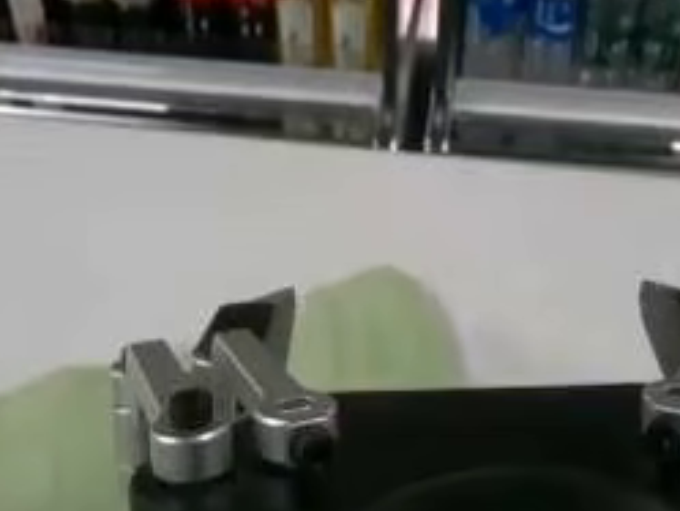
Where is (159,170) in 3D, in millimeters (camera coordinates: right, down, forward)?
(-65, -32, 350)

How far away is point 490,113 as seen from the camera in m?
1.125

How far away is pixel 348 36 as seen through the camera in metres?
1.176

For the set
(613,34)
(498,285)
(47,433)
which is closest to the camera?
(47,433)

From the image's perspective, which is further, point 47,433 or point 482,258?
point 482,258

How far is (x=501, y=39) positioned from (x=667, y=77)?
0.229m

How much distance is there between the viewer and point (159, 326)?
29.1cm

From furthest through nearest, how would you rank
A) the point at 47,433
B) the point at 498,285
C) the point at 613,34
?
the point at 613,34
the point at 498,285
the point at 47,433

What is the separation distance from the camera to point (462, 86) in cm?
115.5

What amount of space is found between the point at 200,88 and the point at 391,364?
3.110 ft

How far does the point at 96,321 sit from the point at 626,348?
0.536 feet

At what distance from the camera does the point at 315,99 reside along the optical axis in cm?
115.6

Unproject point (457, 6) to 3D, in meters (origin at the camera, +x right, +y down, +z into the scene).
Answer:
(0.148, -0.312, 1.111)

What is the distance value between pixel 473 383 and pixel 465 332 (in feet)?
0.068

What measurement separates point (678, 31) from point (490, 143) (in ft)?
0.931

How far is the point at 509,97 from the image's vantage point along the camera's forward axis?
1.135 meters

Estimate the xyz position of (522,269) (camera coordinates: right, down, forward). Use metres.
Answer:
(0.063, 0.005, 0.306)

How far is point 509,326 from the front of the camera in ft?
0.939

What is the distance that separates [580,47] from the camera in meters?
1.143

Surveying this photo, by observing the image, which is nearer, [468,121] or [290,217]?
[290,217]

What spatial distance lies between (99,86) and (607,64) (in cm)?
65.4

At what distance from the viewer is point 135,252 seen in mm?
317
